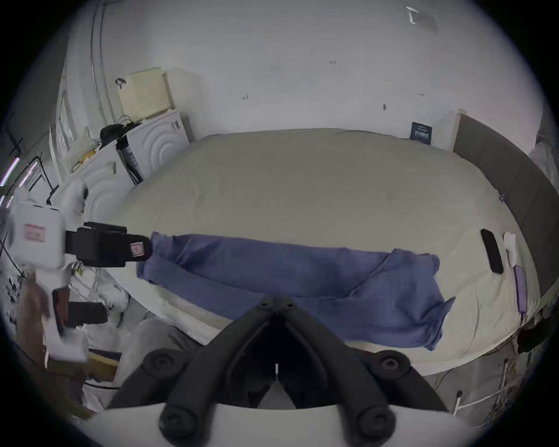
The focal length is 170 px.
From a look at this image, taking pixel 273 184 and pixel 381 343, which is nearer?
pixel 381 343

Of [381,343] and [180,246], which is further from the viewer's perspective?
[180,246]

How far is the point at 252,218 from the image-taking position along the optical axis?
39.2 cm

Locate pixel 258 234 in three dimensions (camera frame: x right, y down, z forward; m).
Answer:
(-0.044, 0.024, 0.353)

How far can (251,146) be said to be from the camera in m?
0.790

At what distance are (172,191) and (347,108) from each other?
1.120 m

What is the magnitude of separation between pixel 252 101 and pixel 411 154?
1.088 meters

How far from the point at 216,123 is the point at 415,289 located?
5.121 feet

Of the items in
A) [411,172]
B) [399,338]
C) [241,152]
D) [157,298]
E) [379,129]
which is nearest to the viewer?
[399,338]

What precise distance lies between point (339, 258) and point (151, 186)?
2.983 feet

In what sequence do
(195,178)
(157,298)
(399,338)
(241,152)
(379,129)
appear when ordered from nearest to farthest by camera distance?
(399,338), (157,298), (195,178), (241,152), (379,129)

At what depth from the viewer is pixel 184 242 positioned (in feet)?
1.081

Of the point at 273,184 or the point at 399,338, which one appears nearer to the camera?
the point at 399,338

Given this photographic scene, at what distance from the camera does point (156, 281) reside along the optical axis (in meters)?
0.271

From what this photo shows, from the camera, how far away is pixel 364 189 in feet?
1.387

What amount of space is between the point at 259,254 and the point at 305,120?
107.3 centimetres

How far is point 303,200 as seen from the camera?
0.416 meters

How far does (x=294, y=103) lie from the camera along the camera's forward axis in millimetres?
935

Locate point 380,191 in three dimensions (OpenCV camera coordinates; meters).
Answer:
(0.288, -0.092, 0.409)

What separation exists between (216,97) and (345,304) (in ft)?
4.929

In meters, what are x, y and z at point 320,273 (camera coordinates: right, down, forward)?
(0.066, 0.078, 0.250)

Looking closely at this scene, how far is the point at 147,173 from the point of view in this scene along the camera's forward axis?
2.949ft

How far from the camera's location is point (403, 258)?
197 millimetres
